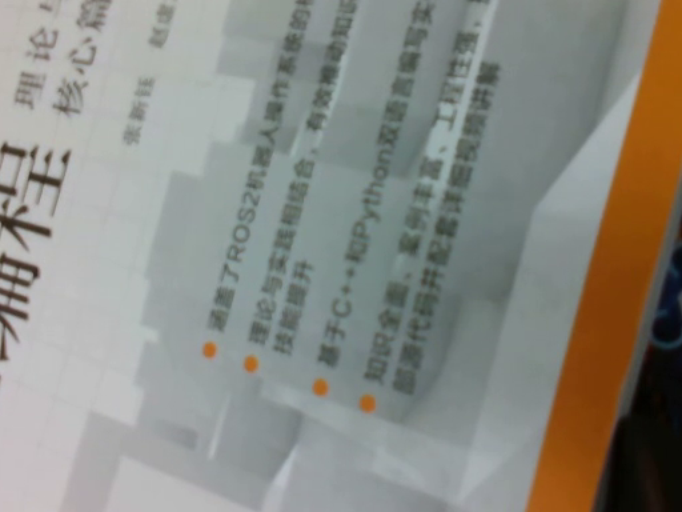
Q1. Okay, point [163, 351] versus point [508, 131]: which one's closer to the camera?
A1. point [508, 131]

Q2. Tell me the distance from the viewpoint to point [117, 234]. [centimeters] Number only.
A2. 15.0

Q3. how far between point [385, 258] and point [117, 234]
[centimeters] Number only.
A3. 5.3

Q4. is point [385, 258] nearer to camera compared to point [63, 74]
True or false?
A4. True.

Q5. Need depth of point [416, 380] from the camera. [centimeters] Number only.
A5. 12.4

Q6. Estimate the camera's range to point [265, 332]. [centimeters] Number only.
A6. 13.6

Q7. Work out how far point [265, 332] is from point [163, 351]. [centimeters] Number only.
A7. 2.1

